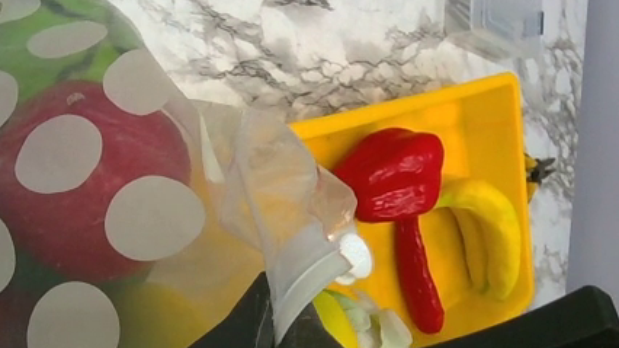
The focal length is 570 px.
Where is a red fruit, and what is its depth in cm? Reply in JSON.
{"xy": [58, 226], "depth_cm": 17.4}
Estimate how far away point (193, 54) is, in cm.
37.2
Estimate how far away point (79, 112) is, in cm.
19.9
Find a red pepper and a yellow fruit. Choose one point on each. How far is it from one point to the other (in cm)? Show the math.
Red pepper: pixel (391, 171), depth ≈ 43.4 cm
Yellow fruit: pixel (478, 197), depth ≈ 52.7 cm
Gap across the image ≈ 9.7 cm
Depth gap = 52.7 − 43.4 = 9.3 cm
Straight-line distance = √(gap across the image² + depth gap²) = √(9.7² + 9.3²) = 13.4 cm
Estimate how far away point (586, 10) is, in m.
0.848
